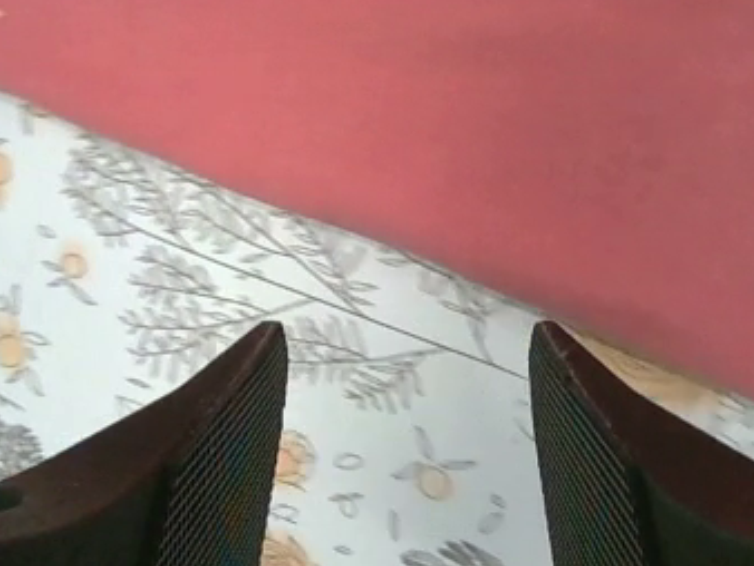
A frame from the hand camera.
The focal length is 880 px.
Estimate the straight-line distance from the gripper tips to the red cloth @ [688, 12]. (Unit: centimetres) Reply in plain English.
Answer: Looks like 11 centimetres.
